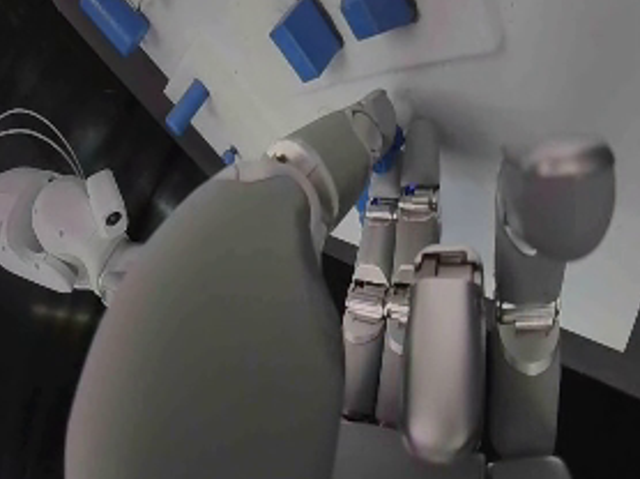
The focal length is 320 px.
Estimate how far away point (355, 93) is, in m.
0.14
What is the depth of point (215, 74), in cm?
20.7
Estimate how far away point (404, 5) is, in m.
0.08
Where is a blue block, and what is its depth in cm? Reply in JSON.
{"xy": [307, 35], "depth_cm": 10.4}
